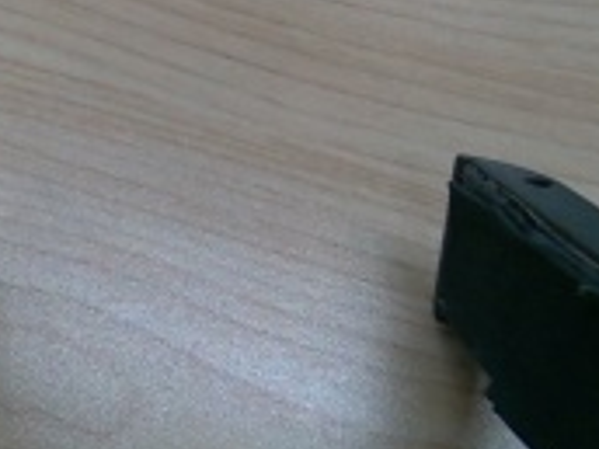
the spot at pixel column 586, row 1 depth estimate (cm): 15
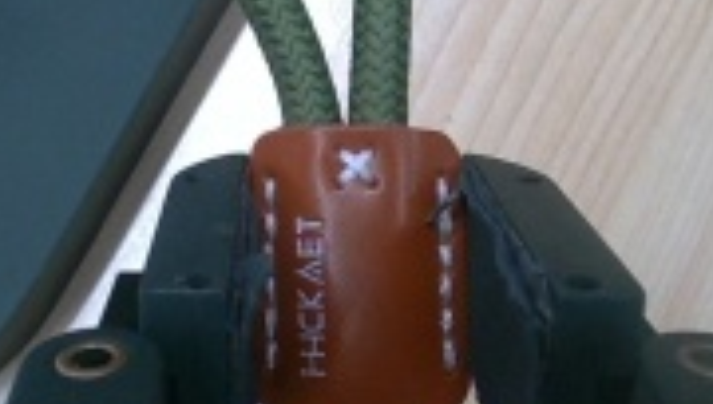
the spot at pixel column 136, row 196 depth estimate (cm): 25
